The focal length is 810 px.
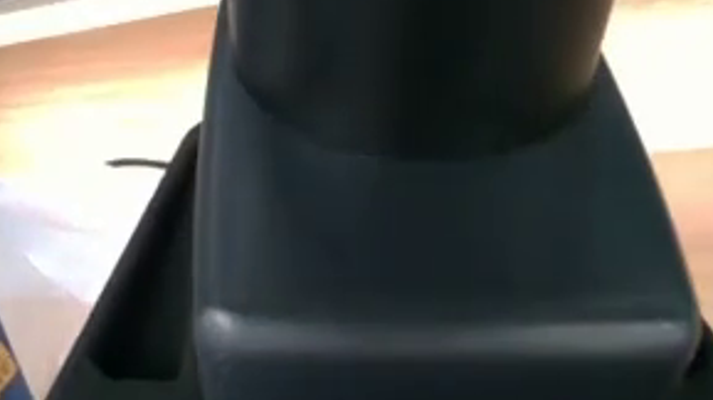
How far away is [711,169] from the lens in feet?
1.615

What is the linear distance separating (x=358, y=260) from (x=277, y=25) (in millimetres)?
21

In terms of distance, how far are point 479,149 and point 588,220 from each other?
11mm

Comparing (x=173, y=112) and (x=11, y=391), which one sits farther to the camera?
(x=173, y=112)

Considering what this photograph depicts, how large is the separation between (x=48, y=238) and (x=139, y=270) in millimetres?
290

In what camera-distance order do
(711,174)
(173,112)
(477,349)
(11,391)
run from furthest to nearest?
(173,112) → (711,174) → (11,391) → (477,349)

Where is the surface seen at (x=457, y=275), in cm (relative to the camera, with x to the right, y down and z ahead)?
(0.8, 0.6, 6.3)

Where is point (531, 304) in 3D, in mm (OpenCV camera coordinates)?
(13, 8, 62)

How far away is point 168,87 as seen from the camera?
0.601 metres

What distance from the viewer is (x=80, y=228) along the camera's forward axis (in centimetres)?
35.2

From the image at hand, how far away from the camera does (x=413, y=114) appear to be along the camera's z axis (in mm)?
68

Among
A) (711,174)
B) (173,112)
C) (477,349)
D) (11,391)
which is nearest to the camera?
(477,349)

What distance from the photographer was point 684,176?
49.6 cm

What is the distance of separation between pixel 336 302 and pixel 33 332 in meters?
0.341

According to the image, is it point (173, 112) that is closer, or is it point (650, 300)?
point (650, 300)

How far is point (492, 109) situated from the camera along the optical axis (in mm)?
68

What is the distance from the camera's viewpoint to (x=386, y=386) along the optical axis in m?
0.063

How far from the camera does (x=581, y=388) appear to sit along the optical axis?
63 mm

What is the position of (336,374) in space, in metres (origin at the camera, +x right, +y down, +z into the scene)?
(-0.002, 0.013, 0.062)

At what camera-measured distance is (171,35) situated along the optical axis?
578 millimetres

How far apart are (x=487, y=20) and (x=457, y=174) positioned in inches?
0.55

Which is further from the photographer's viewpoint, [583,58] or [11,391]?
[11,391]

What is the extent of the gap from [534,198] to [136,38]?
55.8 cm
